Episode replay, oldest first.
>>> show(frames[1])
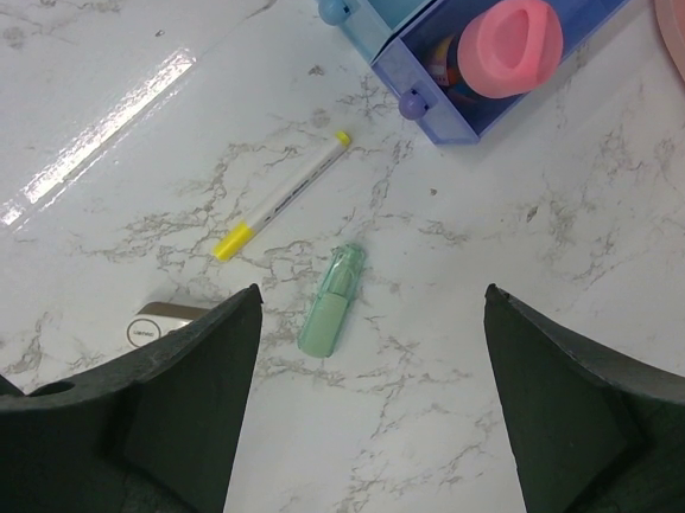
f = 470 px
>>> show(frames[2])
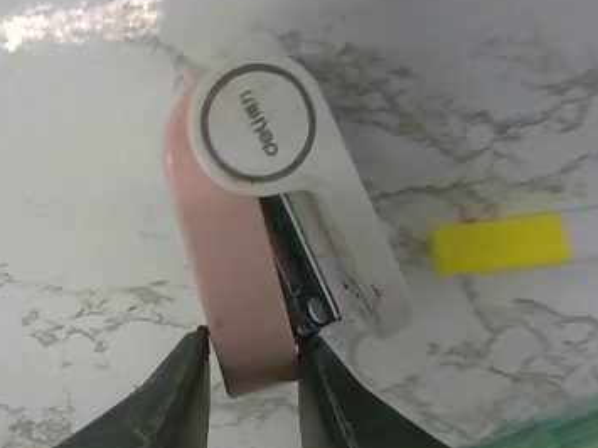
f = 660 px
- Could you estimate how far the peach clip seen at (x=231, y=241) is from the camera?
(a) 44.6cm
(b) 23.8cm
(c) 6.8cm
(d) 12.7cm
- (d)
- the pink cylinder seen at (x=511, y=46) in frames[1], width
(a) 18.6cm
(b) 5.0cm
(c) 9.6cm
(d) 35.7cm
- (b)
